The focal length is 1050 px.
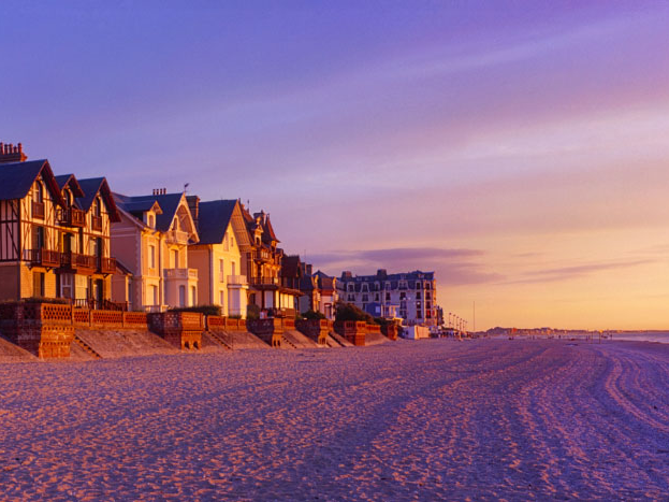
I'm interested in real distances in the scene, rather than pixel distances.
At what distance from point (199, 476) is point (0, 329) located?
2287 cm

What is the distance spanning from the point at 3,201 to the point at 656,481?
3605 centimetres

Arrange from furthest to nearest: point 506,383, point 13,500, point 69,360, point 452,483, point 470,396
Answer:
point 69,360, point 506,383, point 470,396, point 452,483, point 13,500

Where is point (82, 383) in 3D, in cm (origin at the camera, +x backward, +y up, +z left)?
(-1914, -245, 467)

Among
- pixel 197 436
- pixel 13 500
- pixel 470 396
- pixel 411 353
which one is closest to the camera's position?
pixel 13 500

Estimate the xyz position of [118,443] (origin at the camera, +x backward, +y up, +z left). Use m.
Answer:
(-10.59, -1.96, 2.20)

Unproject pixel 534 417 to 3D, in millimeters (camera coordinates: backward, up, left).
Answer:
(-14574, -2254, -2681)

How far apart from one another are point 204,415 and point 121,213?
41913 millimetres

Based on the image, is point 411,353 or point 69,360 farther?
point 411,353

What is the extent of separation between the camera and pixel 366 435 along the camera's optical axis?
11.9 meters

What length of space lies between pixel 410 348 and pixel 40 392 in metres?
46.1

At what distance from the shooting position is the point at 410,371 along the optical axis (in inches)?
1076

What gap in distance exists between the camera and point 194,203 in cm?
6676

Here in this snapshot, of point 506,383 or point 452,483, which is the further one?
point 506,383

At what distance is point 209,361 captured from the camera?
31.2 meters

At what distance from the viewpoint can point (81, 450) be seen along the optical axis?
997 cm

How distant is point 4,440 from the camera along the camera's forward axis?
10.5m

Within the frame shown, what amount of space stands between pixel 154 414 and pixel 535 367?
20.6m

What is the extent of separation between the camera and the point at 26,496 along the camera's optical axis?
751 cm

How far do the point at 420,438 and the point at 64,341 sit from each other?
20.7m

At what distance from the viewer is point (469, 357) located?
140ft

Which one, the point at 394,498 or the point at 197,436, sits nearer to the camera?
the point at 394,498

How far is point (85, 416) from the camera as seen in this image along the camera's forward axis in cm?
1307
